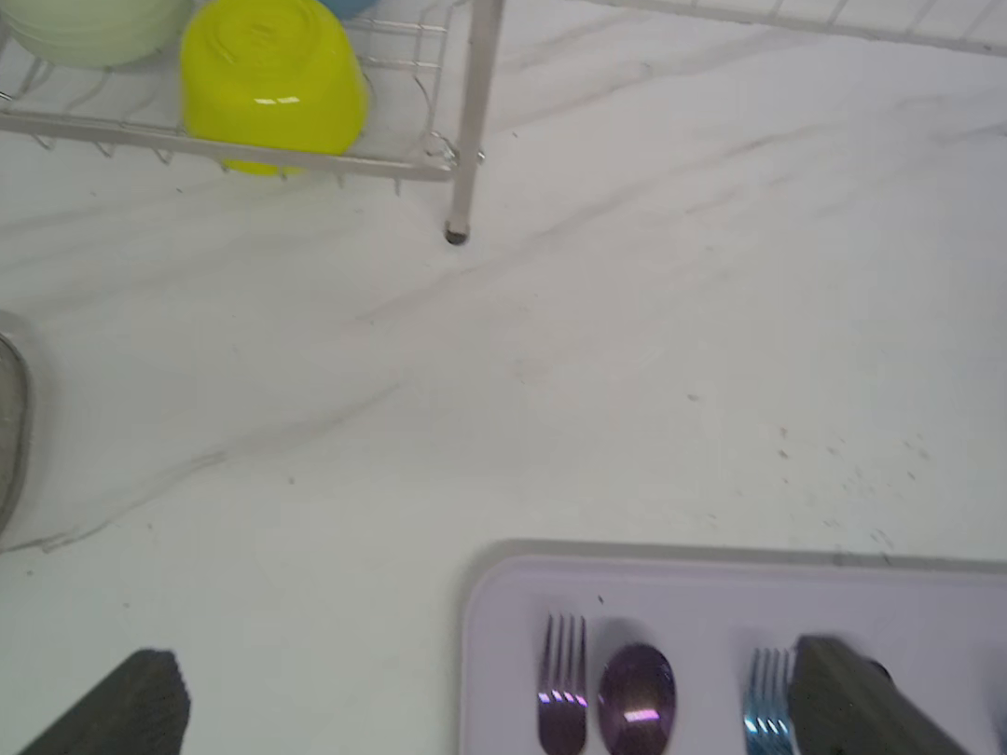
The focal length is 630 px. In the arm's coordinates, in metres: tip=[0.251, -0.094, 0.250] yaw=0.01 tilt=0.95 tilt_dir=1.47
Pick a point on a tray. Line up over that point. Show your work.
Tray: pixel (955, 624)
Spot straight below the gripper: (375, 659)
Gap right in the image ≈ 0.316 m
Gap up in the image ≈ 0.015 m
Image right, in the arm's axes = (cos(yaw), sin(yaw)) = (cos(0.01), sin(0.01)) = (1.000, 0.010)
Image up, in the arm's axes = (-sin(yaw), cos(yaw)) = (-0.010, 1.000)
Move = gap right × image right + gap up × image up = 0.316 × (1.000, 0.010) + 0.015 × (-0.010, 1.000) = (0.316, 0.018) m
Goal = tip + move = (0.251, -0.094) + (0.316, 0.018) = (0.567, -0.076) m
Length of the move = √(0.316² + 0.018²) = 0.317 m
Already lined up (within 0.02 m)? 0.317 ≥ 0.02, so no
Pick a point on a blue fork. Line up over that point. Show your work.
Blue fork: pixel (768, 682)
Spot straight below the gripper: (375, 659)
Gap right in the image ≈ 0.199 m
Gap up in the image ≈ -0.010 m
Image right, in the arm's axes = (cos(yaw), sin(yaw)) = (cos(0.01), sin(0.01)) = (1.000, 0.010)
Image up, in the arm's axes = (-sin(yaw), cos(yaw)) = (-0.010, 1.000)
Move = gap right × image right + gap up × image up = 0.199 × (1.000, 0.010) + (-0.010) × (-0.010, 1.000) = (0.199, -0.008) m
Goal = tip + move = (0.251, -0.094) + (0.199, -0.008) = (0.450, -0.102) m
Length of the move = √(0.199² + (-0.008)²) = 0.199 m
Already lined up (within 0.02 m)? 0.199 ≥ 0.02, so no
